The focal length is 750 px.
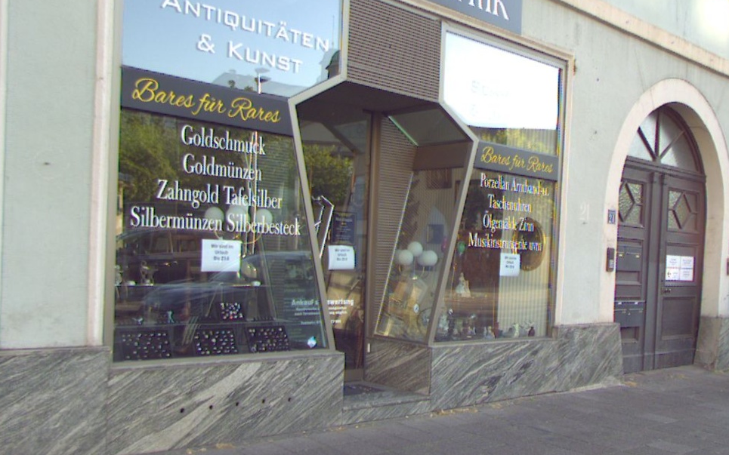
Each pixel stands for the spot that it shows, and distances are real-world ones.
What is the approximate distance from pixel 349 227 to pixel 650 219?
4327 millimetres

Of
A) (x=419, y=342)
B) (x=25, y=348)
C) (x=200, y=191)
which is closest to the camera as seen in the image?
(x=25, y=348)

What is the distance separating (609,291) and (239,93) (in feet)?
16.2

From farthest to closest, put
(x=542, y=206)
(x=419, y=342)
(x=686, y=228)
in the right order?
(x=686, y=228)
(x=542, y=206)
(x=419, y=342)

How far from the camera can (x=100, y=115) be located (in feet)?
15.0

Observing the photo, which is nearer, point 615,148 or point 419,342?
point 419,342

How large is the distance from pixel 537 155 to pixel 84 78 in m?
4.39

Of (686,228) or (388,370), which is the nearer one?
(388,370)

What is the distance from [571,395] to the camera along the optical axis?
7202 millimetres

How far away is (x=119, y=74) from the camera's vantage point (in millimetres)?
4684

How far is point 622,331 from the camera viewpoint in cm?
823

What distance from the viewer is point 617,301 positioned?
8.32 meters

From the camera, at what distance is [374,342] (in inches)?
273

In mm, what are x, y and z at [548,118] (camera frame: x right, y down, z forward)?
(1910, -1078, 7811)

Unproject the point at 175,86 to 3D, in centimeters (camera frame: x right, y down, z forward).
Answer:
(-121, -87, 493)

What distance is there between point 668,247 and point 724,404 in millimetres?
2711

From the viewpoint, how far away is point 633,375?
8.59m

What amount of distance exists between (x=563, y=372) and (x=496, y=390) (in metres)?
1.08

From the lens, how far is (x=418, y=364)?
6.46 m

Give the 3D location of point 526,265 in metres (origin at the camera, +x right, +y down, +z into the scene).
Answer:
(1.72, 0.39, 7.87)

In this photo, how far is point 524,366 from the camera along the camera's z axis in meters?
7.08

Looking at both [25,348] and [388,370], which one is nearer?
[25,348]

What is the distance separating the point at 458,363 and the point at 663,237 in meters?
4.27
